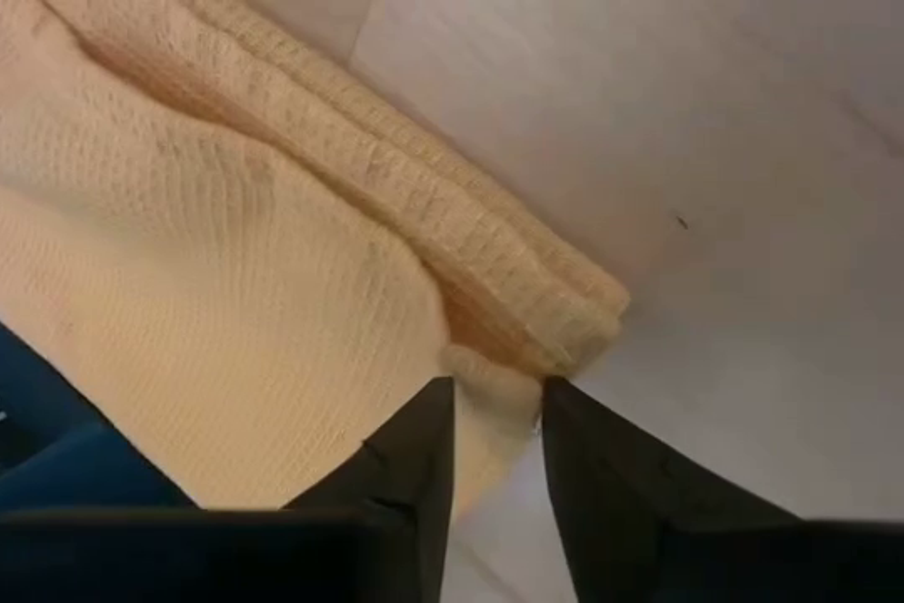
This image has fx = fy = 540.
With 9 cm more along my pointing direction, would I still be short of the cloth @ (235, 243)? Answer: no
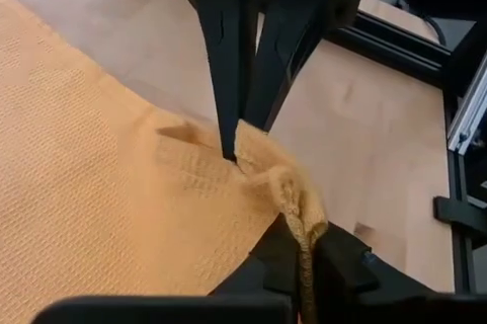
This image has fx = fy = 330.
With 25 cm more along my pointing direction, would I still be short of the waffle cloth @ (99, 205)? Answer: no
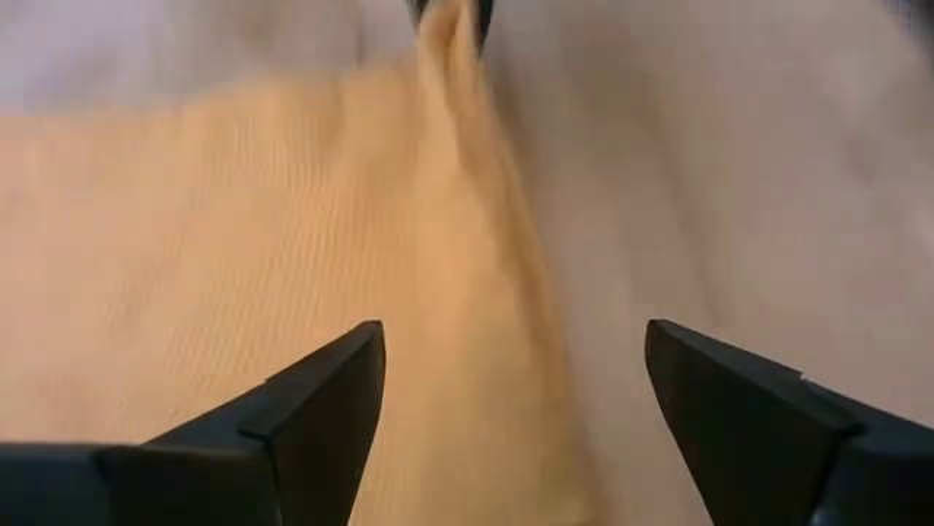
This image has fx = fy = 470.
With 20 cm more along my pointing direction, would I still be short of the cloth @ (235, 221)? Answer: no
